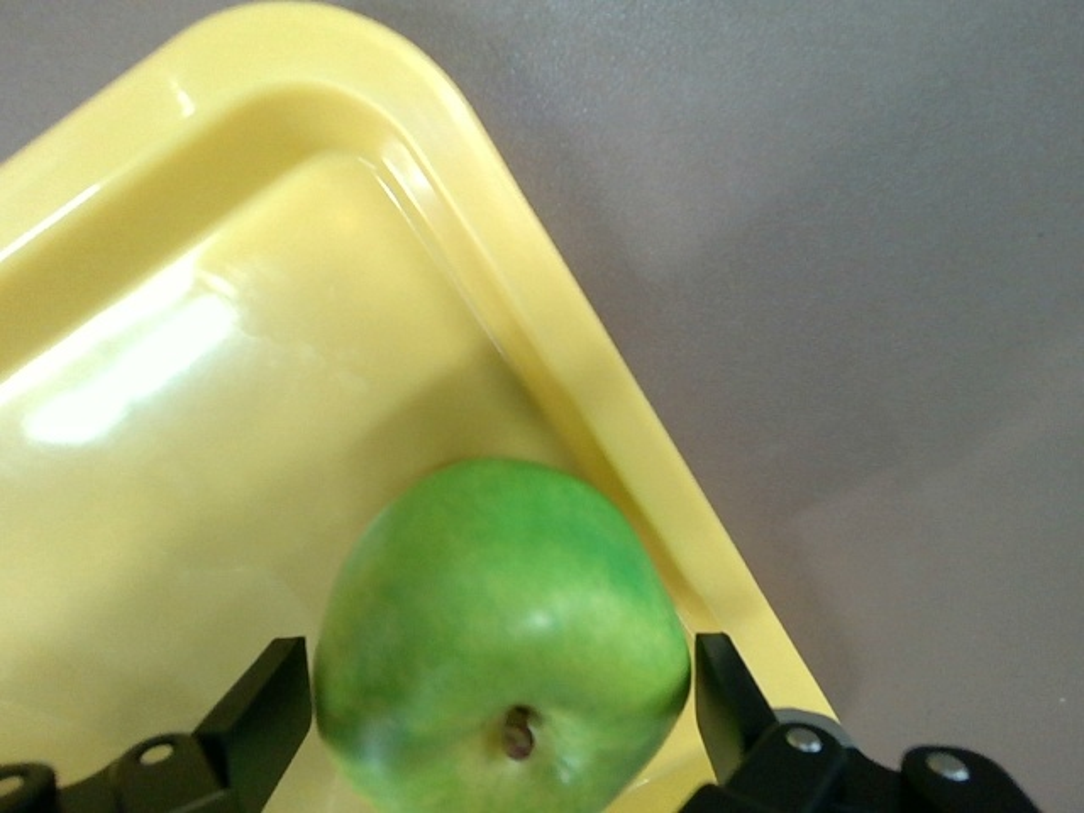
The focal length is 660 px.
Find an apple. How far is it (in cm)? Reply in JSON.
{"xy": [503, 636], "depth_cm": 11.9}
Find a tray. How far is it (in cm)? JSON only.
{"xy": [559, 398], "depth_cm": 15.1}
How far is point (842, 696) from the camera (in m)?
0.223
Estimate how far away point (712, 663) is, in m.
0.133
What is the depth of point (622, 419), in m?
0.147
